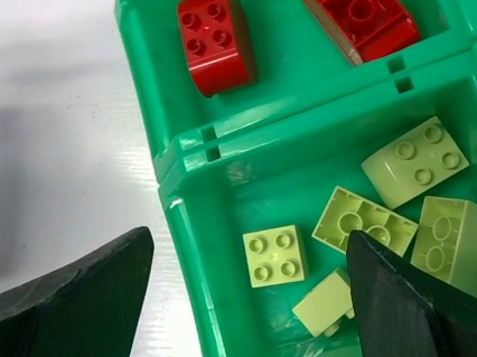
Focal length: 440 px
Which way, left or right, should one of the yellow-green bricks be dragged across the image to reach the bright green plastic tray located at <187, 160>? left
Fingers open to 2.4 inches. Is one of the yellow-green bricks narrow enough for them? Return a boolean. true
